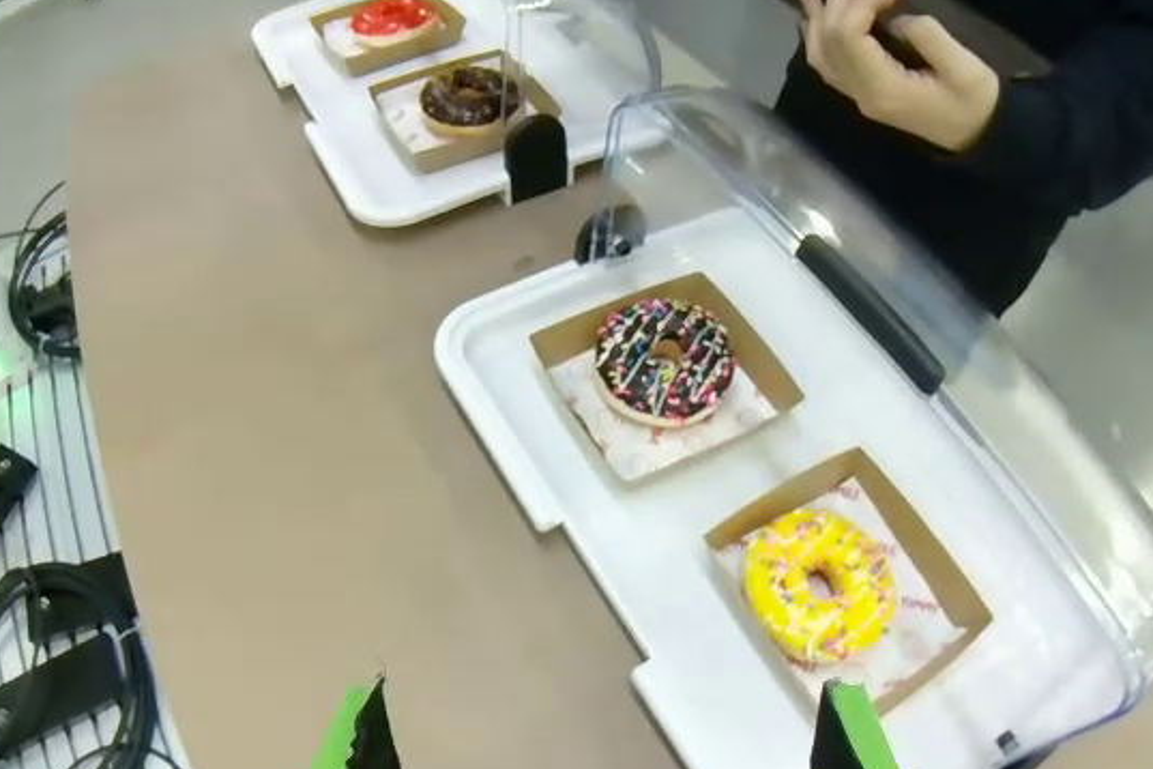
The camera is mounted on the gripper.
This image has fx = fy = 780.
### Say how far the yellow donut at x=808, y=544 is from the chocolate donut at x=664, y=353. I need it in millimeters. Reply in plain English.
The segment joining the yellow donut at x=808, y=544 and the chocolate donut at x=664, y=353 has a length of 166 mm.

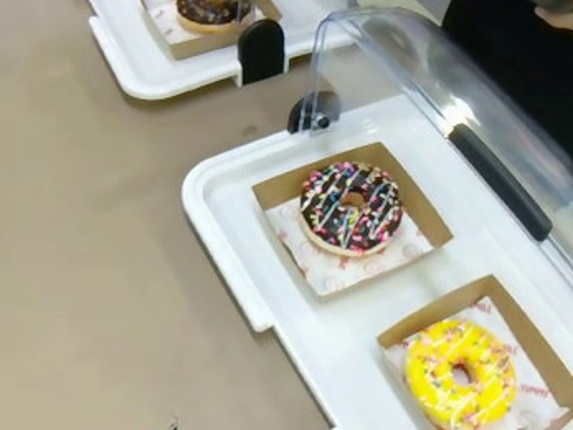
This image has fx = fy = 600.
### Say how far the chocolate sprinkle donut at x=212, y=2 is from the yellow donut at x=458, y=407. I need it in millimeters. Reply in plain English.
The segment joining the chocolate sprinkle donut at x=212, y=2 and the yellow donut at x=458, y=407 has a length of 548 mm.

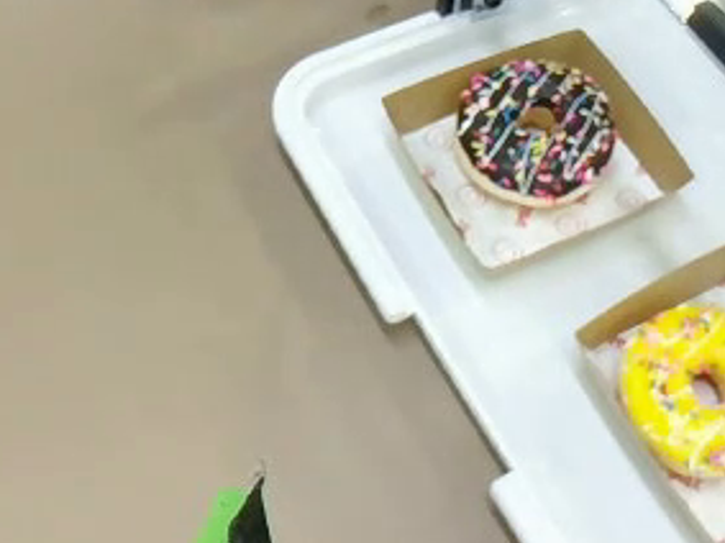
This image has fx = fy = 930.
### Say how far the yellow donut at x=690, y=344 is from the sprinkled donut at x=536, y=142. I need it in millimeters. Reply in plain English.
The segment joining the yellow donut at x=690, y=344 and the sprinkled donut at x=536, y=142 has a length of 146 mm.

